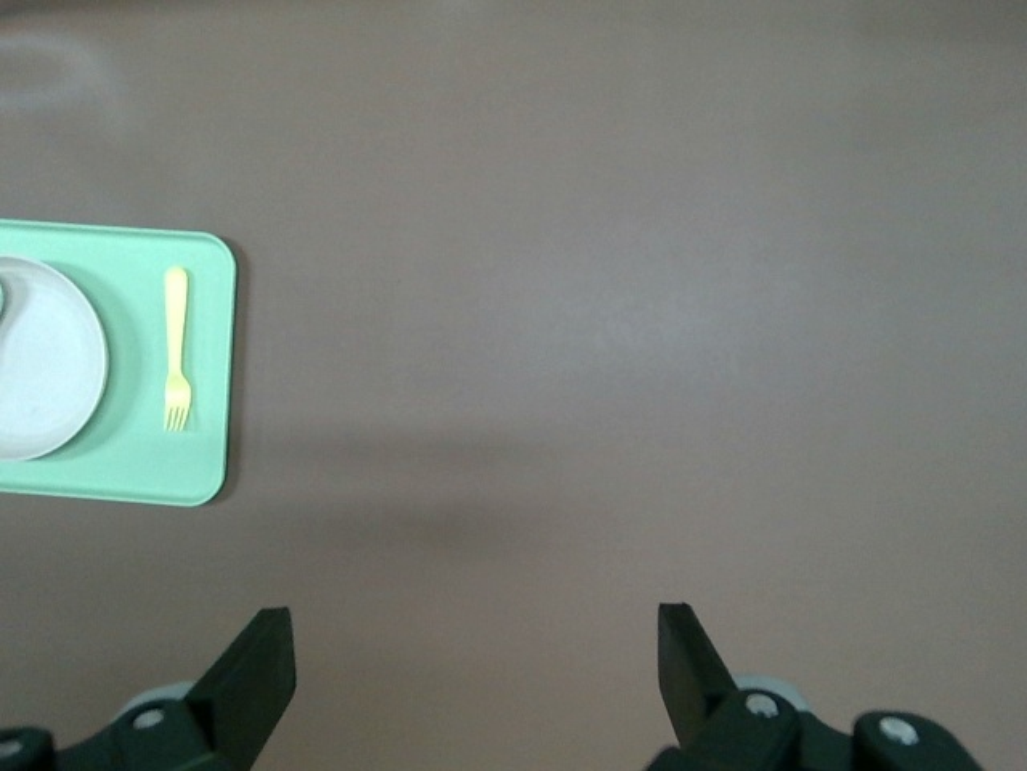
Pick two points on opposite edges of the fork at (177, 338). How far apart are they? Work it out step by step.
True span ~ 16.0 cm
Edge pixels: (177, 431), (178, 267)
Span in pixels = sqrt((178 - 177)**2 + (431 - 267)**2) = 164 px
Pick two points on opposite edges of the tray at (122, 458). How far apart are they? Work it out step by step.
True span ~ 26.7 cm
Edge pixels: (105, 498), (119, 228)
Span in pixels = sqrt((119 - 105)**2 + (498 - 228)**2) = 270 px
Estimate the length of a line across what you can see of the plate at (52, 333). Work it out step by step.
True span ~ 17.7 cm
Edge pixels: (53, 269), (53, 450)
Span in pixels = 450 - 269 = 181 px
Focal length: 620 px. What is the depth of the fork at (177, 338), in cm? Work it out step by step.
Depth = focal length * true span / span in pixels = 620 * 16.0 / 164 = 60.5 cm
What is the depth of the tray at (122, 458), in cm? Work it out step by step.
Depth = focal length * true span / span in pixels = 620 * 26.7 / 270 = 61.3 cm
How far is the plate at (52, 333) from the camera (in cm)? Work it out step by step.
Depth = focal length * true span / span in pixels = 620 * 17.7 / 181 = 60.6 cm
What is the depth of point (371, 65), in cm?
59.5
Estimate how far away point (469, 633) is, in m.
0.609
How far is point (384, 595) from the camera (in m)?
0.611
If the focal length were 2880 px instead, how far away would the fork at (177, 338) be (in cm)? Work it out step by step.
Depth = focal length * true span / span in pixels = 2880 * 16.0 / 164 = 281.0 cm
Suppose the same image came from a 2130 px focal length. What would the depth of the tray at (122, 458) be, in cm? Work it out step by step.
Depth = focal length * true span / span in pixels = 2130 * 26.7 / 270 = 210.6 cm
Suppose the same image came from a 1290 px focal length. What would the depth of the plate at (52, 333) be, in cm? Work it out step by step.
Depth = focal length * true span / span in pixels = 1290 * 17.7 / 181 = 126.1 cm
